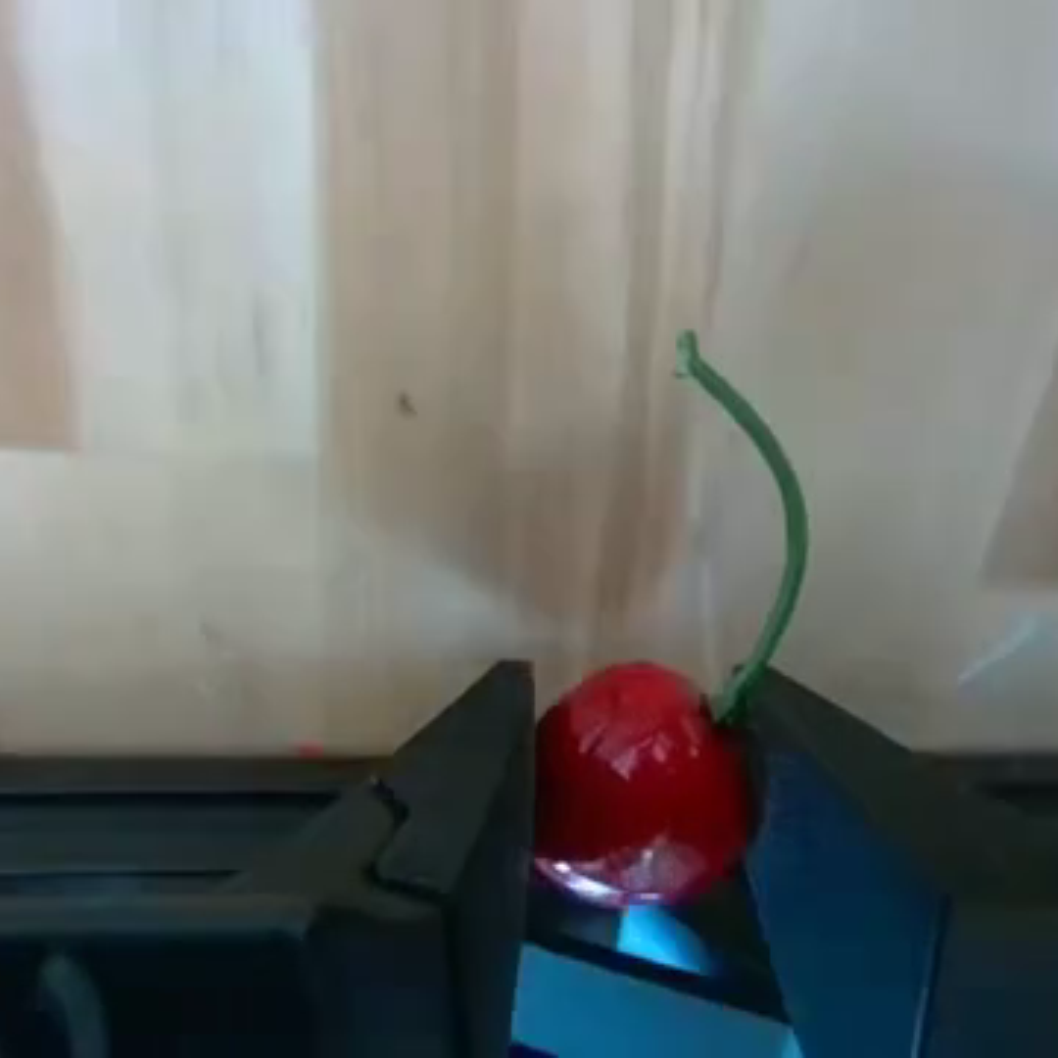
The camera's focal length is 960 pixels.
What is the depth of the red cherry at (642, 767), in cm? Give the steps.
True size ≈ 2.5 cm
Edge pixels: (642, 662), (642, 900)
Apparent size = 900 - 662 = 238 px
Distance from the camera = focal length × true size / apparent size = 960 × 2.5 / 238 = 10.1 cm
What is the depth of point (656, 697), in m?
0.101
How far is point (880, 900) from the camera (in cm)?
6.6
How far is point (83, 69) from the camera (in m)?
0.106
